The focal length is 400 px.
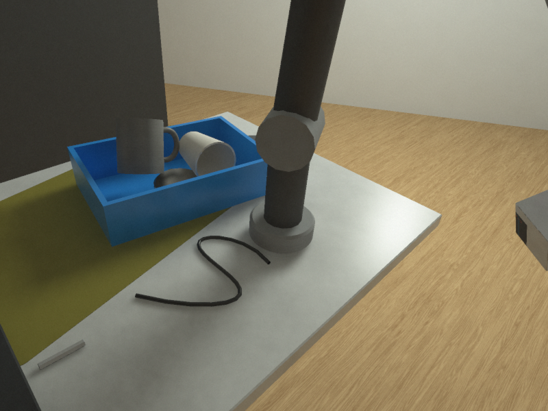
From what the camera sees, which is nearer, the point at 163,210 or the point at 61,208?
the point at 163,210

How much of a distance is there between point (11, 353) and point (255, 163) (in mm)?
427

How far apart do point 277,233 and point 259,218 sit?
0.044 m

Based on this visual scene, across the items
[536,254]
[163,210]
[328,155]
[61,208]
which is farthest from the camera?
[328,155]

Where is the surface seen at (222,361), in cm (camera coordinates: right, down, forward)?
(-5.9, 18.0, 46.7)

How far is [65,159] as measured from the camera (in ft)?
3.632

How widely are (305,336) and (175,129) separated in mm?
480

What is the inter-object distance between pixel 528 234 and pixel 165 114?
3.492 ft

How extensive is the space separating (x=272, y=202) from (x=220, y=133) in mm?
311

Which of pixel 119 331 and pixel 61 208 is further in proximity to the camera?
pixel 61 208

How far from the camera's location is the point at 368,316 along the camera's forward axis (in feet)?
5.465

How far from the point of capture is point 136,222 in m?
0.611

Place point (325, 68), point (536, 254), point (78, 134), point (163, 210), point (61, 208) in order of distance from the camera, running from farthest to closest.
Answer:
point (78, 134)
point (61, 208)
point (163, 210)
point (536, 254)
point (325, 68)

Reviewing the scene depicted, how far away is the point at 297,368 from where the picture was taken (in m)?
1.452

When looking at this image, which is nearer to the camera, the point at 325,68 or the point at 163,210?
the point at 325,68

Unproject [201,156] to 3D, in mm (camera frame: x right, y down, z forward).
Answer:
(-137, -93, 764)

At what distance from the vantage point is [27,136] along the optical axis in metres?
1.007

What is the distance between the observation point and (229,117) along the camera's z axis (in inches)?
40.30

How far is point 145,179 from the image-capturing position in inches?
29.78

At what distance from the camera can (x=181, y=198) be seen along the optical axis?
2.092ft

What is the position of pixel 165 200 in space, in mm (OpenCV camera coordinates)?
(-167, -8, 621)

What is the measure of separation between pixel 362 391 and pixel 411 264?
2.434 ft

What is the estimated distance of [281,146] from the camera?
1.724 feet
